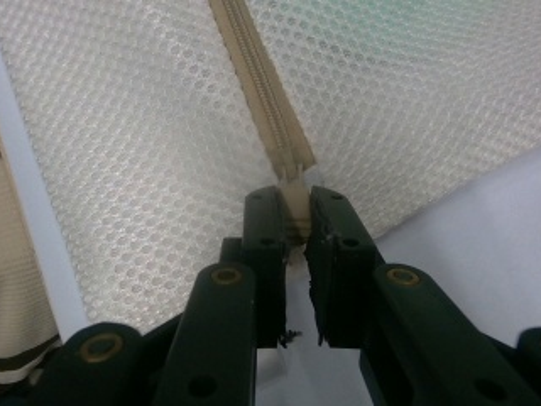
Q: the spot at x=149, y=271 further from lens than the spot at x=391, y=51
A: no
Q: I'm trying to figure out if the spot at x=489, y=296 or the spot at x=4, y=207 is closer to the camera. Which?
A: spot at x=489, y=296
Q: The spot at x=178, y=254 is how far from the camera, in inches? Roughly is fine.
A: 4
Q: What's the z-distance of the spot at x=76, y=58 from the camera, in inches? Roughly is fine.
A: 5
Q: From this vantage point, how far off is the spot at x=428, y=163, in inches? Roughly is fine.
A: 5
